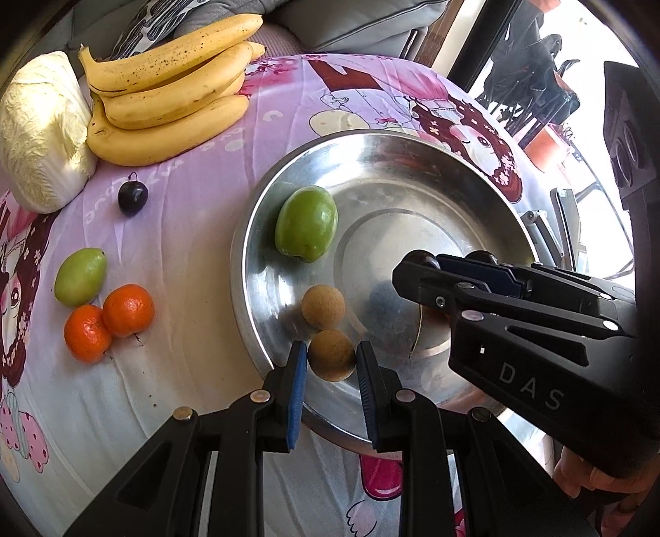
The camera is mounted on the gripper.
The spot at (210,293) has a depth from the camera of 15 centimeters.
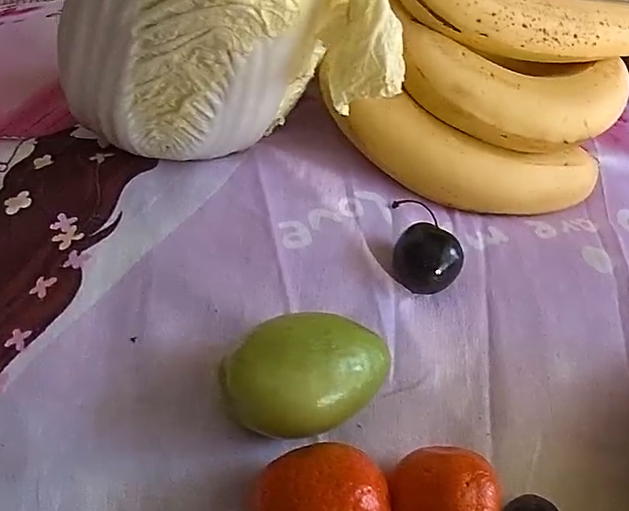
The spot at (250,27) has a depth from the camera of 18 centimeters.
